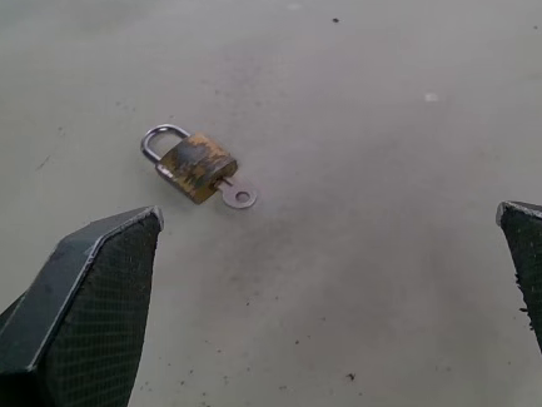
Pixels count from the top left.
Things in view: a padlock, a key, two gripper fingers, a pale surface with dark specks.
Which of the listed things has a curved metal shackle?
Padlock
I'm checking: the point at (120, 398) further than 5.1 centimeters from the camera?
Yes.
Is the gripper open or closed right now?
The gripper is open, with its two fingers spread wide apart.
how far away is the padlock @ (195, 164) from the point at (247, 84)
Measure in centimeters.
5.8 centimeters.
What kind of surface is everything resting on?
It's a plain, pale greyish surface scattered with small dark specks.
